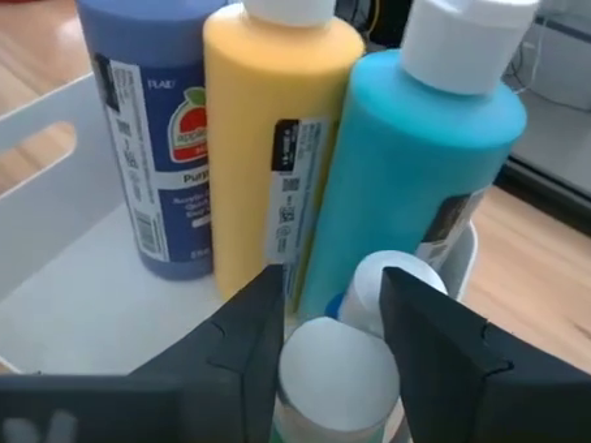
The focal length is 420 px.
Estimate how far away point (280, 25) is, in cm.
11.4
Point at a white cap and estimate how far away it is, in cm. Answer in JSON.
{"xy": [464, 33], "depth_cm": 9.0}
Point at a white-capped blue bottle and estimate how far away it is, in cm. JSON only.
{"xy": [435, 115], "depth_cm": 10.0}
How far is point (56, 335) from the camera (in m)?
0.199
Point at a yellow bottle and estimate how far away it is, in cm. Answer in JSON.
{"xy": [284, 51], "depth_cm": 11.3}
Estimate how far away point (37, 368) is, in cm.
18.9
